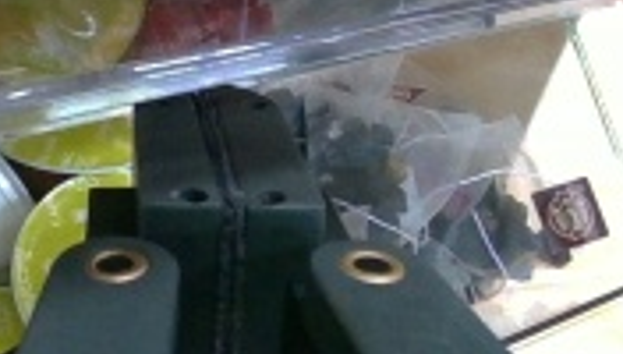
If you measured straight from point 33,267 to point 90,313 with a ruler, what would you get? 11.0cm
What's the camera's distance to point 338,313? 7.3cm
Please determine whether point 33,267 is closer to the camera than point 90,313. no
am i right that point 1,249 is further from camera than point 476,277 no
